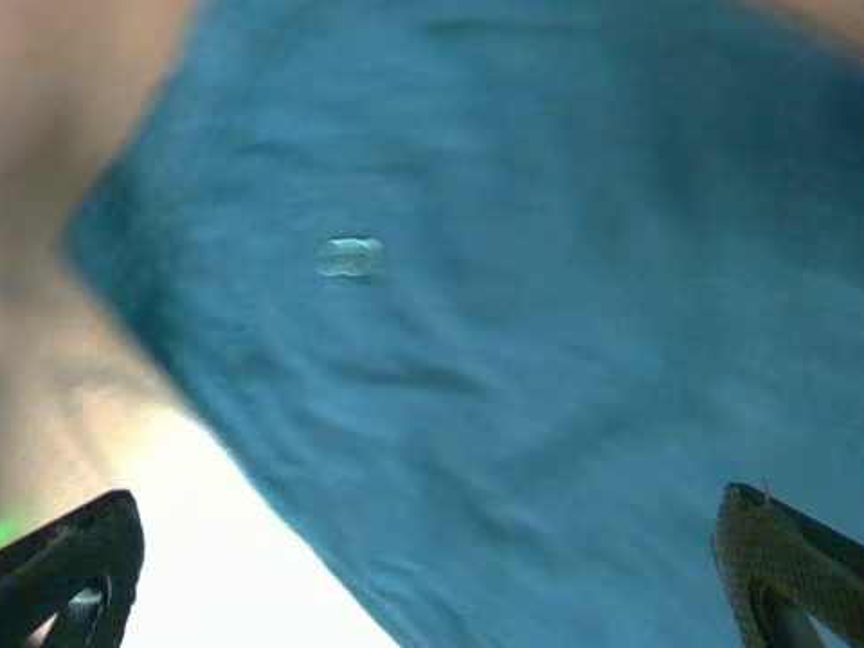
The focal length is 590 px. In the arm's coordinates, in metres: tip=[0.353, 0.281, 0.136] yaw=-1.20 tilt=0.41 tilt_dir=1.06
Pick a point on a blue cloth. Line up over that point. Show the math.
Blue cloth: at (677, 308)
Going straight down, the gripper lands at: (523, 368)
Offset right in the image: about 0.057 m
Offset up in the image: about 0.026 m
Image right, in the arm's axes = (cos(yaw), sin(yaw)) = (cos(-1.20), sin(-1.20)) = (0.362, -0.932)
Image up, in the arm's axes = (-sin(yaw), cos(yaw)) = (0.932, 0.362)
Move = offset right * image right + offset up * image up = 0.057 * (0.362, -0.932) + 0.026 * (0.932, 0.362) = (0.045, -0.044) m
New position = tip + move = (0.353, 0.281) + (0.045, -0.044) = (0.398, 0.237) m
Distance to move = sqrt(0.045^2 + (-0.044)^2) = 0.063 m
Already lined up (within 0.02 m)? 0.063 >= 0.02, so no
